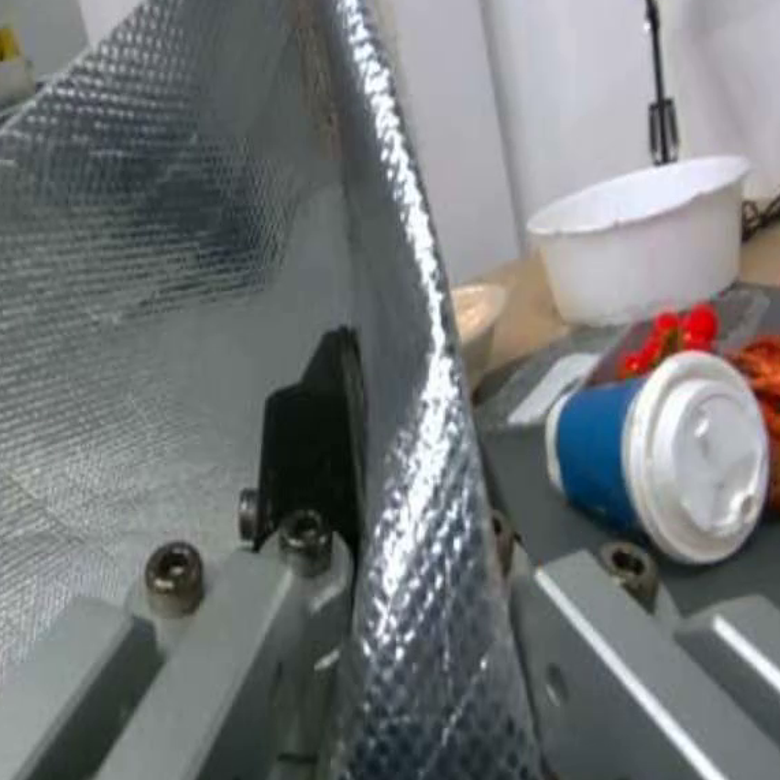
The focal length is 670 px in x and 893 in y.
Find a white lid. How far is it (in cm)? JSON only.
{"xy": [695, 456], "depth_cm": 34.8}
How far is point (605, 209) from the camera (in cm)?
81.7
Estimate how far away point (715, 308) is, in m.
0.626
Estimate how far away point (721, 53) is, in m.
0.891
